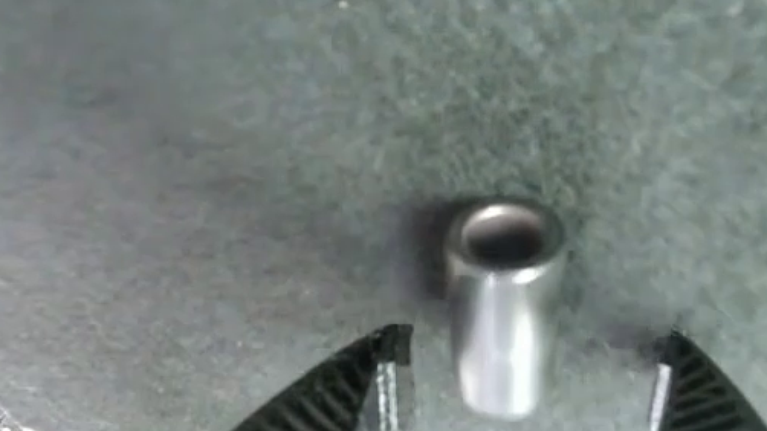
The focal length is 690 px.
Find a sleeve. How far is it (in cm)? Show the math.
Location: (503, 304)
Edge pixels: (449, 309), (552, 309)
Apparent size = 552 - 449 = 103 px
Actual size ~ 1.8 cm
Depth = focal length * actual size / apparent size = 690 * 1.8 / 103 = 12.1 cm
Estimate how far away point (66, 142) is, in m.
0.13
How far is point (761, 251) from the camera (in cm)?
11.8
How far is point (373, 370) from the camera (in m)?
0.12
